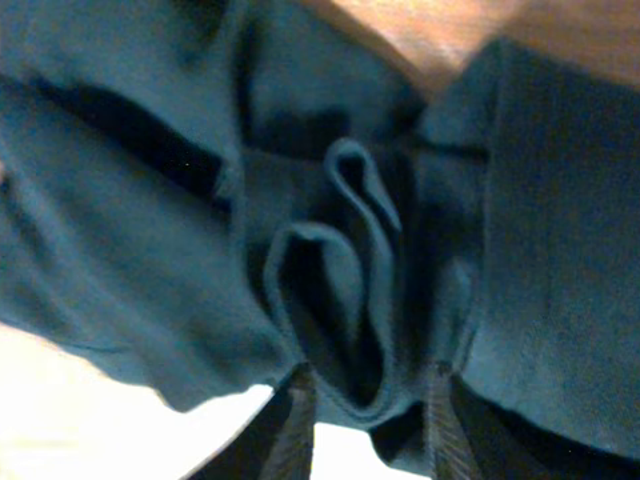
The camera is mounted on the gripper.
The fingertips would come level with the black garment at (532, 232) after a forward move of 51 mm.
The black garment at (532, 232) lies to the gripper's right.
